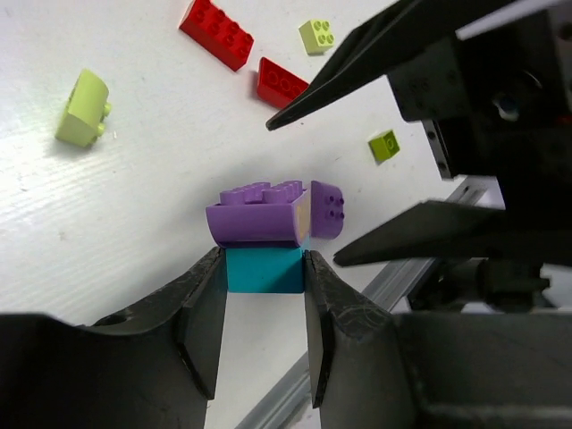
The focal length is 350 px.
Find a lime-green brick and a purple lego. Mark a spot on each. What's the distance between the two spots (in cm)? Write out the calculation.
Lime-green brick: pixel (316, 35), depth ≈ 40.6 cm
Purple lego: pixel (328, 214), depth ≈ 37.1 cm
Offset in the image plane ≈ 21.0 cm
Depth offset = 40.6 - 37.1 = 3.5 cm
Distance = √(offset in the image plane² + depth offset²) = √(21.0² + 3.5²) = 21.3 cm
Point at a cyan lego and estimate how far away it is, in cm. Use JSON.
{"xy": [256, 270], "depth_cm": 14.0}
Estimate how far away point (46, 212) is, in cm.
22.7
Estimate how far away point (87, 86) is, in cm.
21.1
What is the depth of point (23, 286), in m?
0.21
